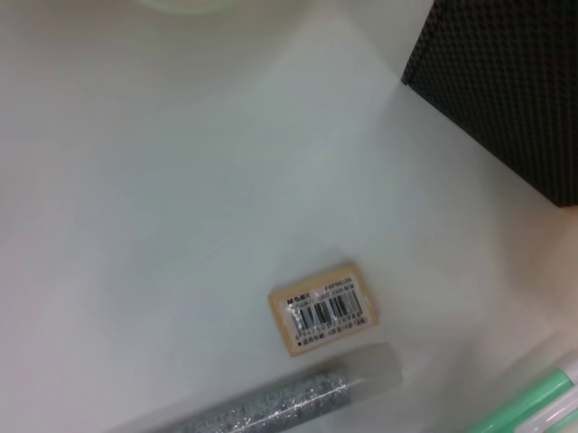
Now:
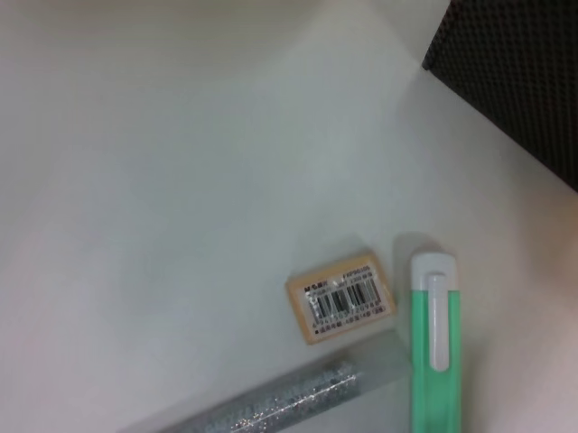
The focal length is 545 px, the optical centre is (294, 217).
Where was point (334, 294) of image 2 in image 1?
[316, 306]
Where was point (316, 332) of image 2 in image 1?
[299, 344]
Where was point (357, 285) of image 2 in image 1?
[339, 297]
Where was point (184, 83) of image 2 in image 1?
[167, 98]
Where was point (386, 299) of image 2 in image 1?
[367, 310]
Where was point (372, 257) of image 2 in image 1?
[354, 269]
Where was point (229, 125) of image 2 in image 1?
[212, 139]
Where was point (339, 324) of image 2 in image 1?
[321, 335]
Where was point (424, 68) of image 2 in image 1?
[403, 82]
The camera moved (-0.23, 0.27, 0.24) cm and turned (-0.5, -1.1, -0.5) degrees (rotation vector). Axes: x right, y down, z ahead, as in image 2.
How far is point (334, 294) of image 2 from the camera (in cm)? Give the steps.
Same point in image 1: (316, 306)
Lens distortion: small
Without the rotation = (316, 306) rotated by (0.5, 1.1, 0.5) degrees = (326, 301)
Shift in x = 326 − 334 = -8 px, too small to triangulate
Estimated depth ≈ 17.8 cm
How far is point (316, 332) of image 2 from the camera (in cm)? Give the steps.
Same point in image 1: (299, 344)
Lens distortion: small
Without the rotation = (299, 344) rotated by (0.5, 1.1, 0.5) degrees = (308, 339)
Shift in x = 308 − 316 = -8 px, too small to triangulate
Estimated depth ≈ 17.7 cm
